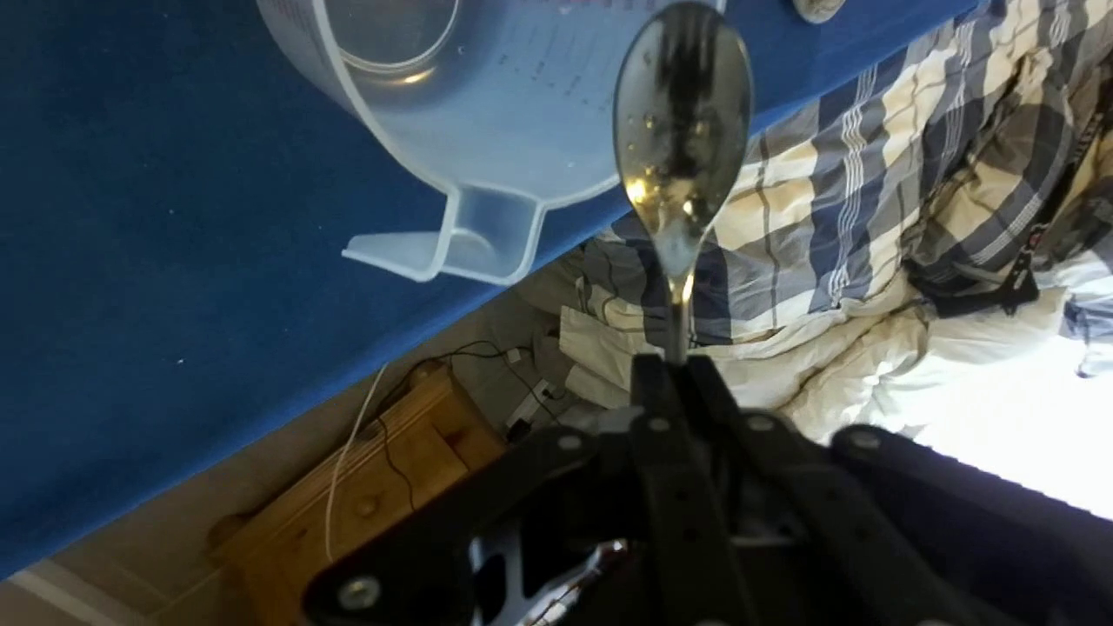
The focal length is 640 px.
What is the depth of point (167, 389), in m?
0.270
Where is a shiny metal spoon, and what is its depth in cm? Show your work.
Position in the image: (682, 92)
Opposite edges: (619, 172), (729, 191)
Size in pixels = √((729 − 619)² + (191 − 172)²) = 112 px
Real size ≈ 2.9 cm
Distance from the camera = focal length × real size ÷ size in pixels = 640 × 2.9 ÷ 112 = 16.6 cm
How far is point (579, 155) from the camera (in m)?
0.221
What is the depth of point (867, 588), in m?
0.076
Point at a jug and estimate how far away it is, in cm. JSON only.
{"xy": [473, 79], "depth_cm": 28.0}
